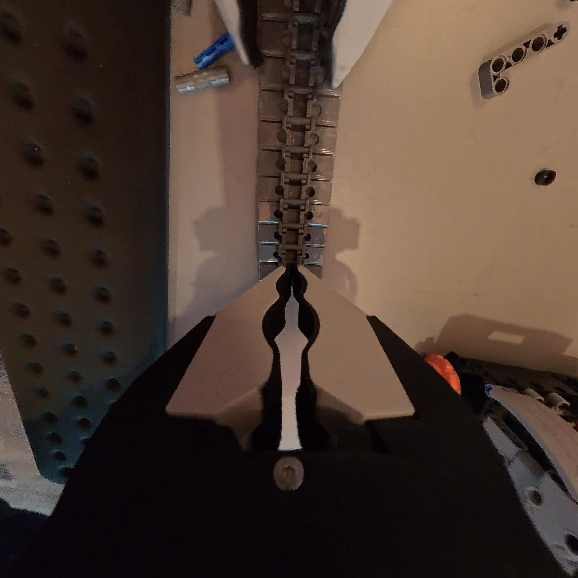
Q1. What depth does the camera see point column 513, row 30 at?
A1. 4.6 inches or so.

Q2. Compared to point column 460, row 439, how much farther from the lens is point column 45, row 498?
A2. It's 59.6 inches deeper.

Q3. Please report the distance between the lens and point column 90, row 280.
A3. Approximately 5.7 inches.

